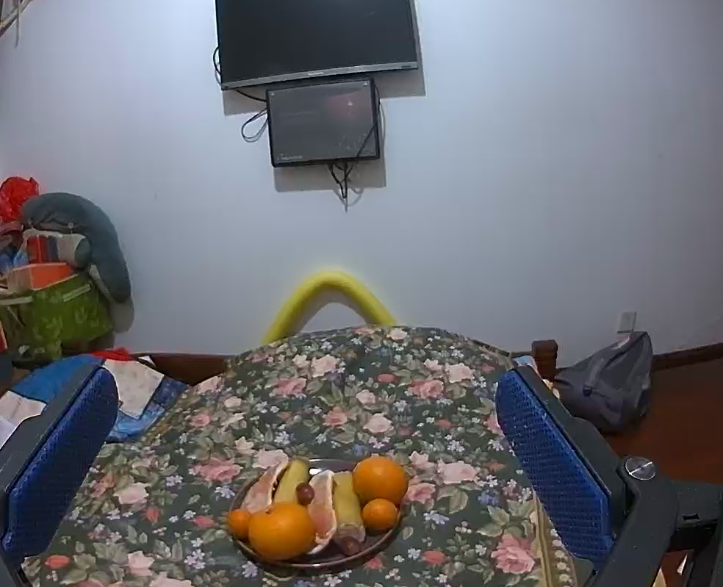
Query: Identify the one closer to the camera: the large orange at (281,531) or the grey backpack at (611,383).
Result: the large orange
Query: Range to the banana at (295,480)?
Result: ~0.51 m
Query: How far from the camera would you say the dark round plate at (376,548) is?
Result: ~0.43 m
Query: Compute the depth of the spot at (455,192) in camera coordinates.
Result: ~1.63 m
